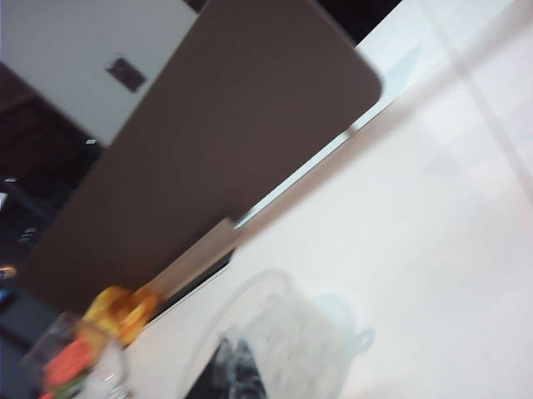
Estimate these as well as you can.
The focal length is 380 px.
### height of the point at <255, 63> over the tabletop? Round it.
22 cm

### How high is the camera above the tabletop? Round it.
23 cm

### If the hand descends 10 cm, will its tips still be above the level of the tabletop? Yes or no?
Yes

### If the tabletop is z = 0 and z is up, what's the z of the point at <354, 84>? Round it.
7 cm

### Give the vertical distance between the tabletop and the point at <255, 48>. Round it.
24 cm

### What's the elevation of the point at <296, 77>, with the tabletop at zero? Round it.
15 cm

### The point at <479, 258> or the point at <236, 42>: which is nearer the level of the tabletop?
The point at <479, 258>

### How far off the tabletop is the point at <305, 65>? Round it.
16 cm

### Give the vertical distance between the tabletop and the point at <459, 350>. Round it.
0 cm

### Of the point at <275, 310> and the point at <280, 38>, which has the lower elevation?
The point at <275, 310>

